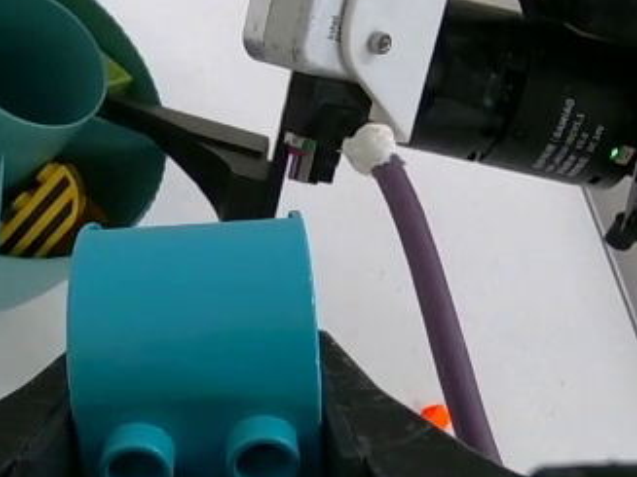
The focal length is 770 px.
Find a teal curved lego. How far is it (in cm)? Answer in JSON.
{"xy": [191, 318], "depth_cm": 9.9}
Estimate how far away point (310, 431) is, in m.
0.100
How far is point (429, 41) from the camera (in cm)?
19.6
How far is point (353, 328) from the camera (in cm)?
52.2
